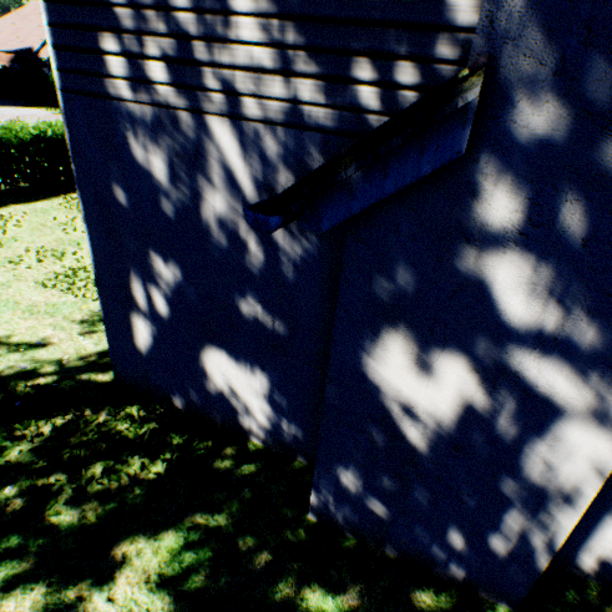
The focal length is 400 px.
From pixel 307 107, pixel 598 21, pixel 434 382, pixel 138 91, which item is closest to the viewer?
pixel 598 21

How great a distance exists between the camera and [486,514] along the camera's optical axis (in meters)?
3.05

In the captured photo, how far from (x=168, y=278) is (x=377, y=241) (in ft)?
8.48

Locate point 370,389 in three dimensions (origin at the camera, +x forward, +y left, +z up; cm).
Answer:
(302, -50, -64)

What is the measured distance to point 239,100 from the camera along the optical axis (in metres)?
3.15

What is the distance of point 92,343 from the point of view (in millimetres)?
6328

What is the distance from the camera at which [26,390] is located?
534 centimetres

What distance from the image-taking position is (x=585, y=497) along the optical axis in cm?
264

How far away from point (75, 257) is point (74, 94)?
6031mm

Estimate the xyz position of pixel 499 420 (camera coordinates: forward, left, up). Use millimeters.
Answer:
(2672, -1336, -793)

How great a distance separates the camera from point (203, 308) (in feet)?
13.9

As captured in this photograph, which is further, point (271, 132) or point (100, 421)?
point (100, 421)

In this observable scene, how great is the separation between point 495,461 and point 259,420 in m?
2.64

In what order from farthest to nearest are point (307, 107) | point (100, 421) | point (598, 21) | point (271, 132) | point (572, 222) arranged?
point (100, 421)
point (271, 132)
point (307, 107)
point (572, 222)
point (598, 21)

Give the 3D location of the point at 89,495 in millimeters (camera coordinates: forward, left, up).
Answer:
(4100, 2175, -1914)

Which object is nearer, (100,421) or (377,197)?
(377,197)

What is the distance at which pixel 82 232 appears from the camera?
33.7ft

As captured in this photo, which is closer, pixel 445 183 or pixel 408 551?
pixel 445 183

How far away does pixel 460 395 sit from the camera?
272 centimetres

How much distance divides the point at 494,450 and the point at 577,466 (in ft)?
1.70

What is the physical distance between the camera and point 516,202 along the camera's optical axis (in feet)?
6.88

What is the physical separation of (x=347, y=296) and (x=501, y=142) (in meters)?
1.30

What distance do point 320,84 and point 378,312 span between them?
166cm
